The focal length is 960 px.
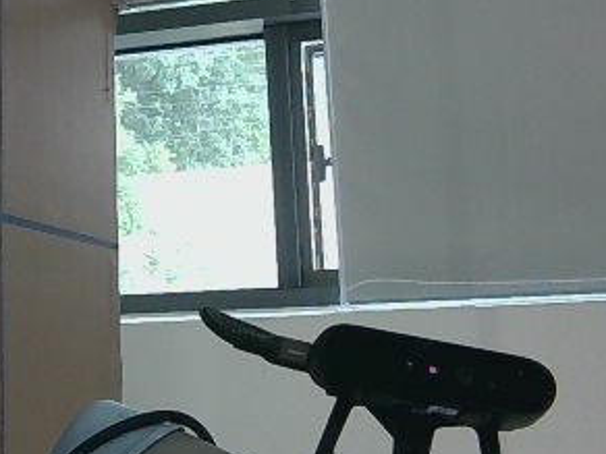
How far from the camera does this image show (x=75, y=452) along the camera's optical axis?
43.1cm

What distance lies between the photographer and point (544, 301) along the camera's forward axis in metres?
2.386

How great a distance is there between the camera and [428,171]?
99.39 inches

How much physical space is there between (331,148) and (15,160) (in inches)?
61.43

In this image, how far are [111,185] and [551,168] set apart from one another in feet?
4.600

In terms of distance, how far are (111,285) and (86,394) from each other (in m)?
0.180

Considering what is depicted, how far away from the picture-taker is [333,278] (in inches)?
108.95

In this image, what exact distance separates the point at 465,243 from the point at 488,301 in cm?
15.7

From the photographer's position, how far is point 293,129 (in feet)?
9.234

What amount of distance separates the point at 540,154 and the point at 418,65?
0.380 m

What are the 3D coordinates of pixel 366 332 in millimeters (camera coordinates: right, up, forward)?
(23, -39, 362)

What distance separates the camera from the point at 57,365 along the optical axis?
3.781 ft

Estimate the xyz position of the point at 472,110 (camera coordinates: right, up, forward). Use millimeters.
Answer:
(426, 296, 2508)

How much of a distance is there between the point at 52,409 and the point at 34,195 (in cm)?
25.8

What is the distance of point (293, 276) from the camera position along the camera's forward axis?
9.138 ft

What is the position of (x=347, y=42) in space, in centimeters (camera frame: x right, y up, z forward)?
(11.6, 49.0, 257.2)

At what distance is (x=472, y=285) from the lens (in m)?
2.497

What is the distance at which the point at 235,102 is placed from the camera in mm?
2870
